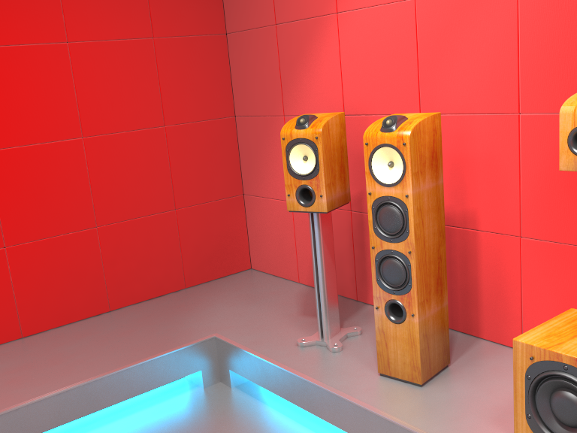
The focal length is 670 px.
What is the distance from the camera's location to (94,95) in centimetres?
361

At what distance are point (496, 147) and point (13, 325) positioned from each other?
256cm

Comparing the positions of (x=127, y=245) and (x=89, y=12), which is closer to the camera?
(x=89, y=12)

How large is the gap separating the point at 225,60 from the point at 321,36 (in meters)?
0.88

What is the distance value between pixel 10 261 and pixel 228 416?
55.6 inches

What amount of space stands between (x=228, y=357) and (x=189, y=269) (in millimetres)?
981

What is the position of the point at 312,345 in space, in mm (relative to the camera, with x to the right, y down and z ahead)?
(113, 598, 3087)

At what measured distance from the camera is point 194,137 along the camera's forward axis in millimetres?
4023

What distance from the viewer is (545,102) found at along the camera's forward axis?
2.54 meters

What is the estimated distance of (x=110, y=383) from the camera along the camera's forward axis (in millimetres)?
2982

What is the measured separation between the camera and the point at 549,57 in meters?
2.49

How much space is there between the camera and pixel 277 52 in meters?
3.73

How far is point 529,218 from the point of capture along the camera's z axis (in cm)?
269

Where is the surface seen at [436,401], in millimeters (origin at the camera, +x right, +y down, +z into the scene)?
(553, 691, 2486)

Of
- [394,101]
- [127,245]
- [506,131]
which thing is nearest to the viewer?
[506,131]

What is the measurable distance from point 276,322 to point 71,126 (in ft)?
4.96

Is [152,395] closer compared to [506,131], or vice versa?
[506,131]

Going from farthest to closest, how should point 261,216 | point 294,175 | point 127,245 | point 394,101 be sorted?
point 261,216 > point 127,245 > point 394,101 > point 294,175

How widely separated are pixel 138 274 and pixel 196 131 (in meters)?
0.92

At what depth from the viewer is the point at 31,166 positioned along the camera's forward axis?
3443 mm

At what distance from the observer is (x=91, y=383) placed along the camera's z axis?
2925 mm

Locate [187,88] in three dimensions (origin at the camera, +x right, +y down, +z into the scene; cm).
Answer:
(-60, -76, 395)

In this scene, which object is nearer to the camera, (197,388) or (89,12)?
(197,388)
